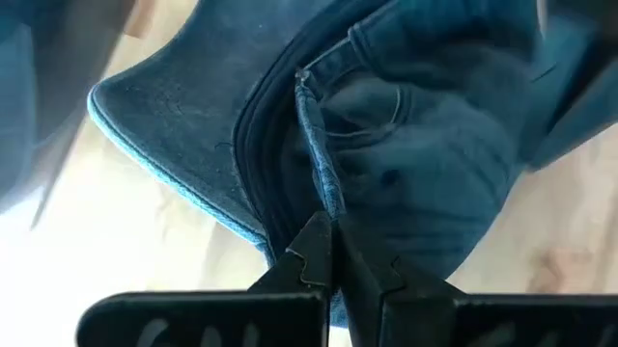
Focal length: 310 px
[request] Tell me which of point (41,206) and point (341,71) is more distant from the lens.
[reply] point (41,206)
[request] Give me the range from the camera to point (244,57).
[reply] approx. 18.1 cm
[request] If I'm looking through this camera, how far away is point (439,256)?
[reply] approx. 16.4 cm
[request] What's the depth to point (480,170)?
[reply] approx. 16.3 cm
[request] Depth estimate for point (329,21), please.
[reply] approx. 17.3 cm
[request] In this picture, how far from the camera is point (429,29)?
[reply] approx. 17.1 cm
